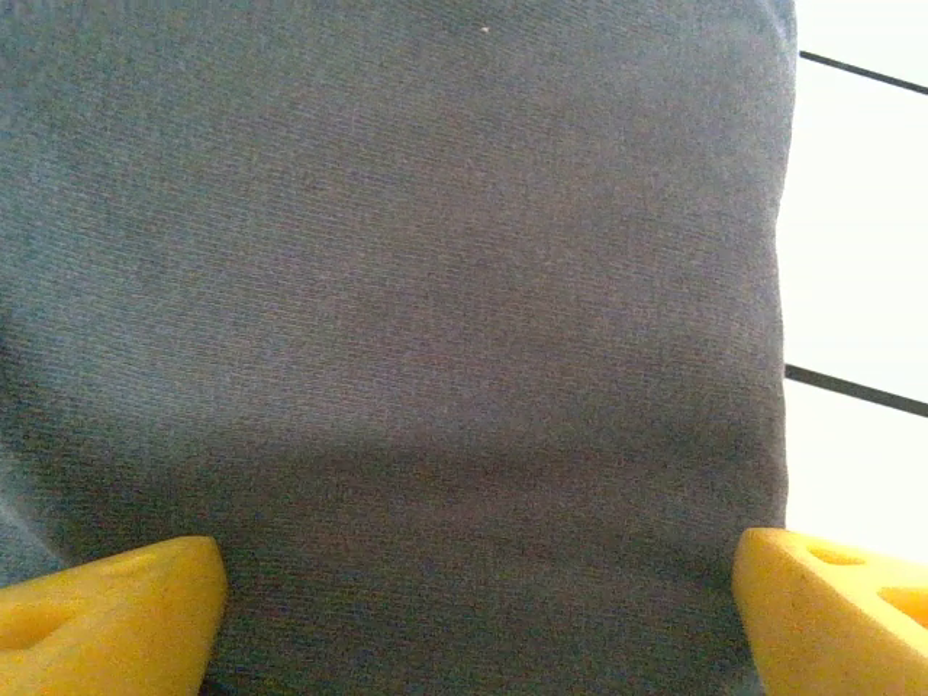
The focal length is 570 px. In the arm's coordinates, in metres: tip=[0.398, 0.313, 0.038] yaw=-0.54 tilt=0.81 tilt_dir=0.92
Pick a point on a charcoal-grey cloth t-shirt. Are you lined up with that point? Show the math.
Charcoal-grey cloth t-shirt: pixel (392, 296)
Going straight down, the gripper lands at: (475, 565)
Gap right in the image: about -0.015 m
Gap up in the image: about 0.044 m
Image right, in the arm's axes = (cos(yaw), sin(yaw)) = (cos(-0.54), sin(-0.54)) = (0.858, -0.514)
Image up, in the arm's axes = (-sin(yaw), cos(yaw)) = (0.514, 0.858)
Move = gap right * image right + gap up * image up = -0.015 * (0.858, -0.514) + 0.044 * (0.514, 0.858) = (0.010, 0.045) m
Target = tip + move = (0.398, 0.313) + (0.010, 0.045) = (0.408, 0.358) m
Length of the move = sqrt(0.010^2 + 0.045^2) = 0.046 m
Lined up (within 0.02 m)? 0.046 >= 0.02, so no
